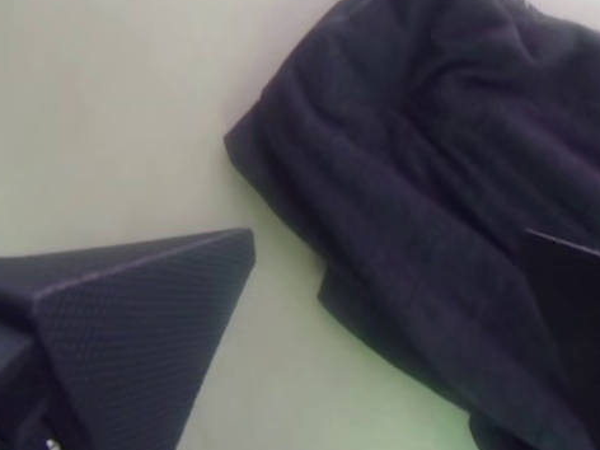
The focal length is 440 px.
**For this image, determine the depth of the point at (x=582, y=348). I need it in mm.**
Its depth is about 70 mm.

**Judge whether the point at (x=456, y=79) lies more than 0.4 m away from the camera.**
no

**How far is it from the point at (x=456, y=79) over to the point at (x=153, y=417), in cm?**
Just about 16.8 cm.

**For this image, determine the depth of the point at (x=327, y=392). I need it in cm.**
21.4 cm, roughly.

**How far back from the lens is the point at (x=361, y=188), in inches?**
I'd estimate 7.2 in.

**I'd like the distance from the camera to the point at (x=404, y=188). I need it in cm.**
It's 17.9 cm away.

